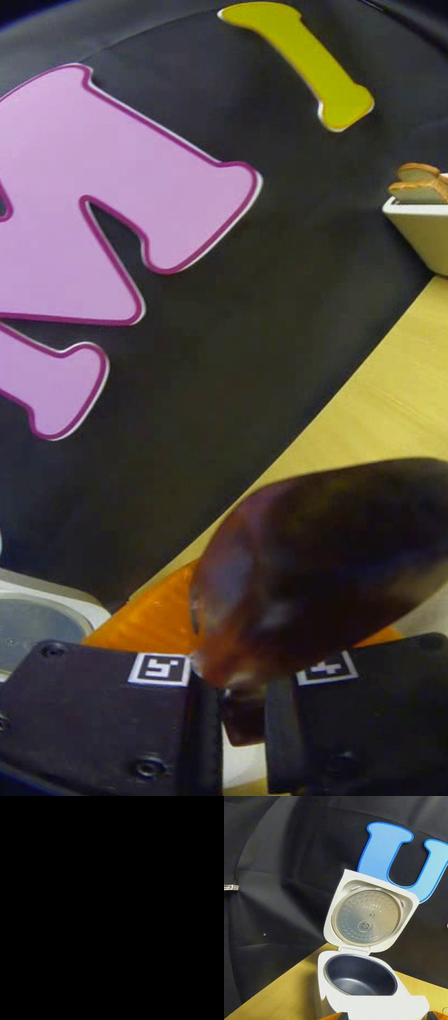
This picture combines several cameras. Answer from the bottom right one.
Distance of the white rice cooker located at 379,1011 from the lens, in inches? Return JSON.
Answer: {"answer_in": 8.9}
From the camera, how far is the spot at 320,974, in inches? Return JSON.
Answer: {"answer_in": 14.3}
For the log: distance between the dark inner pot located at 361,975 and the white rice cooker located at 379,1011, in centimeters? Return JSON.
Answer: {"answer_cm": 26.9}
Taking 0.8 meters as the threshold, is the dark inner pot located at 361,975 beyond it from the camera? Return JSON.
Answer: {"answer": false}
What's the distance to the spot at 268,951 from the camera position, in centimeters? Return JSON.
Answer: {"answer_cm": 75.9}
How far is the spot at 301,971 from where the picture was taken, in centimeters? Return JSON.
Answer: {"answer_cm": 56.9}
